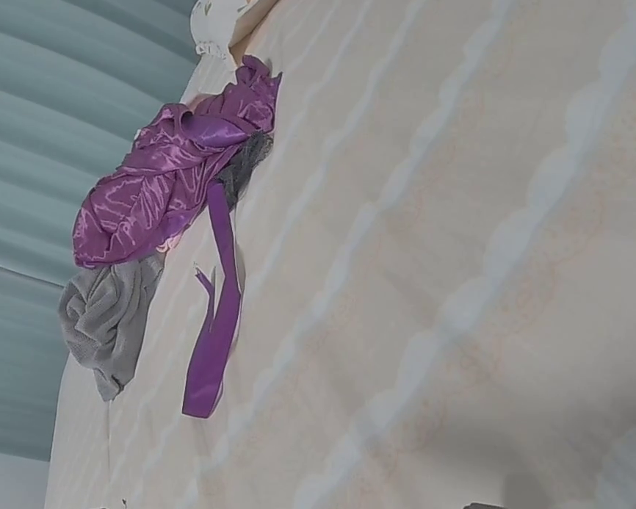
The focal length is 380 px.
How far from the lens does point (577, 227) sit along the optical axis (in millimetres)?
112

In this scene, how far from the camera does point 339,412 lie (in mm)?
158

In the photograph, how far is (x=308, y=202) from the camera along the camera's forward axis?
250mm

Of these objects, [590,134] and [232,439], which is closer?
[590,134]

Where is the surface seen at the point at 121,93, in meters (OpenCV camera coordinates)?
(-0.764, -0.672, 1.385)

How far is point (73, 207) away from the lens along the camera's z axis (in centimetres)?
149.2

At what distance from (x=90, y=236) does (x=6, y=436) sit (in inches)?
100.30

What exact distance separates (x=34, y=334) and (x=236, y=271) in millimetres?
2036

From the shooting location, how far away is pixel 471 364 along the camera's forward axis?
12.2 cm

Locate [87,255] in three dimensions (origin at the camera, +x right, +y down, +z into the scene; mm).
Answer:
(-321, -8, 479)

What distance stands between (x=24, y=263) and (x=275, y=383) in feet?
6.163

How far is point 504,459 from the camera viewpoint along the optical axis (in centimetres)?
9.8

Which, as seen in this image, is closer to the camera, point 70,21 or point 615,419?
point 615,419

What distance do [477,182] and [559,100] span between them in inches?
1.81

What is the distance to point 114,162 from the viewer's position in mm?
1483

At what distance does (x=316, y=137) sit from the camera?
27.8cm

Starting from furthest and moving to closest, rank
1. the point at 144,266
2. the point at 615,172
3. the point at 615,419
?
the point at 144,266
the point at 615,172
the point at 615,419

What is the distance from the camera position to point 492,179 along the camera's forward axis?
146 millimetres

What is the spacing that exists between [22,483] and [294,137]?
302.5cm

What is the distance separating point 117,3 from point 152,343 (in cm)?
145.1

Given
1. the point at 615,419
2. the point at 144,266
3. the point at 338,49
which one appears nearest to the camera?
the point at 615,419

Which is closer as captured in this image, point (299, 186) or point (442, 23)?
point (442, 23)

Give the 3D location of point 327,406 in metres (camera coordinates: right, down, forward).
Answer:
(0.005, 0.069, 0.166)
